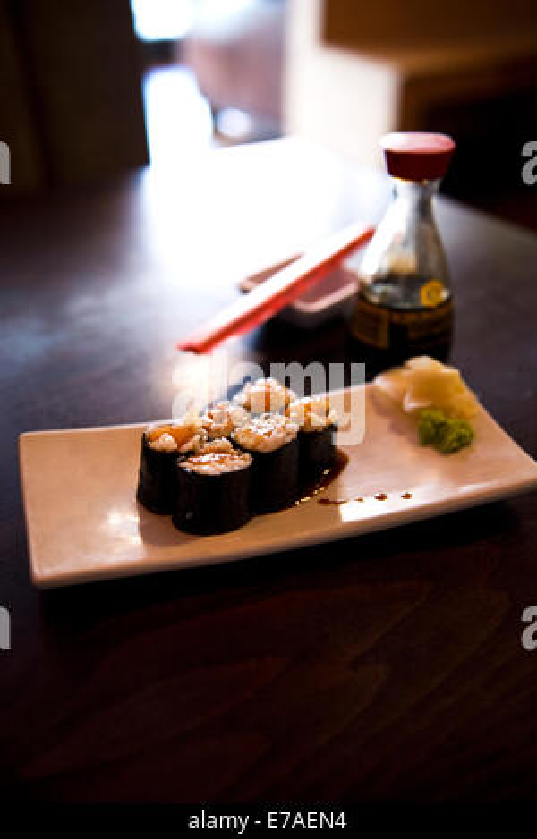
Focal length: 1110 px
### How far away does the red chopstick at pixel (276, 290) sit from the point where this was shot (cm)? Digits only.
64.9

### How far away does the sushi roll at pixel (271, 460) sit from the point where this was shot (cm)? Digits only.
52.6

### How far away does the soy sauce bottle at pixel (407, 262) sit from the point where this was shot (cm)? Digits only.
63.1

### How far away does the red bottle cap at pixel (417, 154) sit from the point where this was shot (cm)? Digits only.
58.4

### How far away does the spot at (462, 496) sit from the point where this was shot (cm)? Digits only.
53.8

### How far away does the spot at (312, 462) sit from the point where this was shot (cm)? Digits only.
55.4

